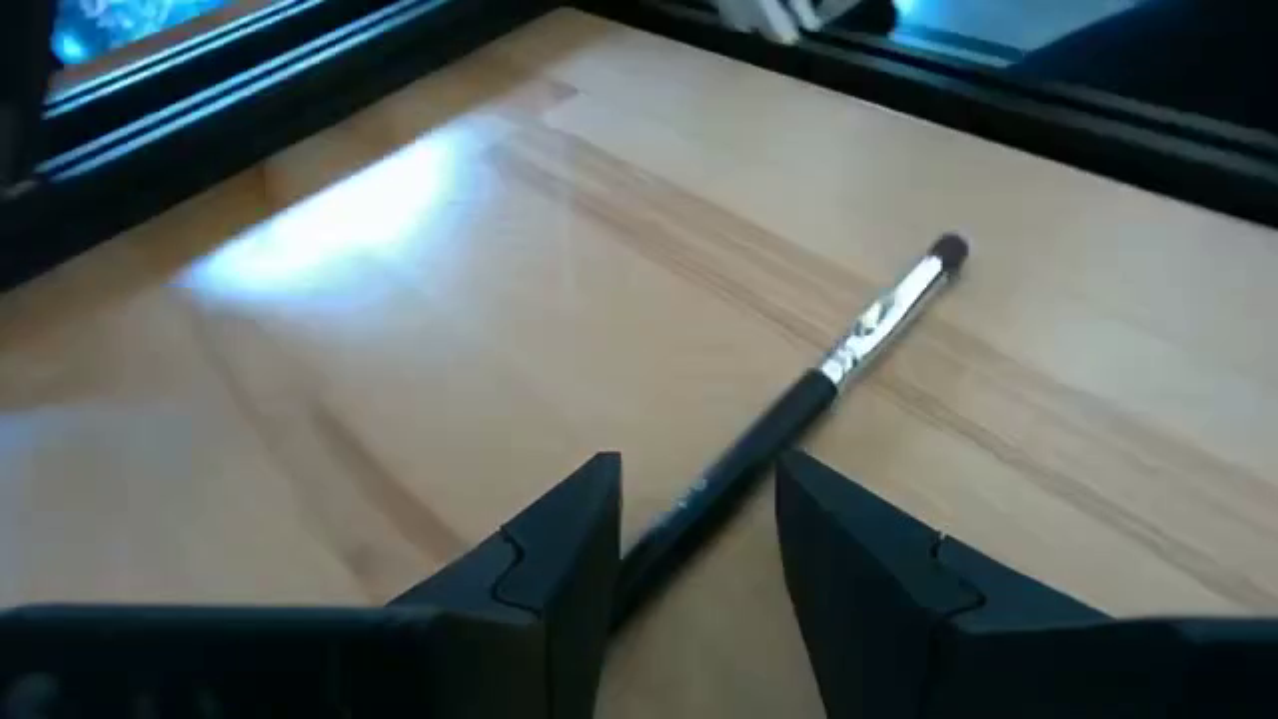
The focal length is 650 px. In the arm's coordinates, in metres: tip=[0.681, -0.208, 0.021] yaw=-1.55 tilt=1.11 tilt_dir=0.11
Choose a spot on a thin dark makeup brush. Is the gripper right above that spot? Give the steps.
Thin dark makeup brush: pixel (801, 416)
Where the gripper would land: (710, 505)
Gap right in the picture ≈ 0.018 m
Gap up in the picture ≈ 0.018 m
Picture right, in the arm's axes = (cos(yaw), sin(yaw)) = (cos(-1.55), sin(-1.55)) = (0.021, -1.000)
Picture up, in the arm's axes = (-sin(yaw), cos(yaw)) = (1.000, 0.021)
Move = gap right · picture right + gap up · picture up = 0.018 · (0.021, -1.000) + 0.018 · (1.000, 0.021) = (0.018, -0.018) m
Goal = tip + move = (0.681, -0.208) + (0.018, -0.018) = (0.699, -0.226) m
Distance to move = √(0.018² + (-0.018)²) = 0.025 m
Lined up (within 0.02 m)? 0.025 ≥ 0.02, so no
